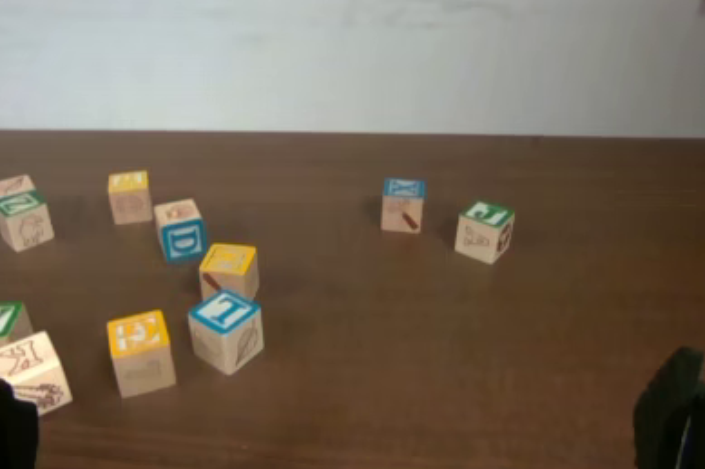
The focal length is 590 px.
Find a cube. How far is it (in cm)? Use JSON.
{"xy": [225, 321], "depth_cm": 32.7}
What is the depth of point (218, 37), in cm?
59.6
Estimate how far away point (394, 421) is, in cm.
30.3
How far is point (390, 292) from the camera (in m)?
0.40
